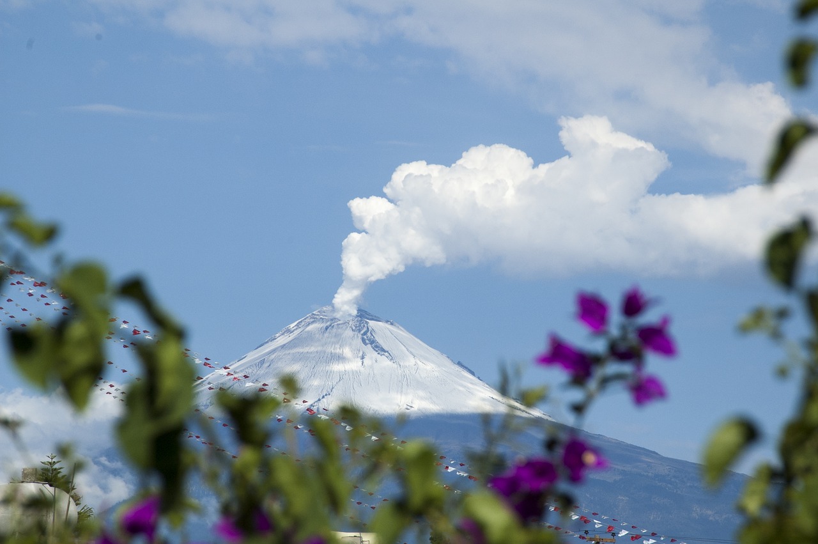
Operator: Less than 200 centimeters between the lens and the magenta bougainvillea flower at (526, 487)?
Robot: Yes.
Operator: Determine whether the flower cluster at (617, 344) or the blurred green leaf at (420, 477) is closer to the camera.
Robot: The blurred green leaf.
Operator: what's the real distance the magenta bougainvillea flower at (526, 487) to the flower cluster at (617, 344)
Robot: Around 16.3 centimeters.
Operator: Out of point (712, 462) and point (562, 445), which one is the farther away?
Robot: Point (562, 445).
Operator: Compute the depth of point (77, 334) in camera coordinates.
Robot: Around 90.1 centimeters.
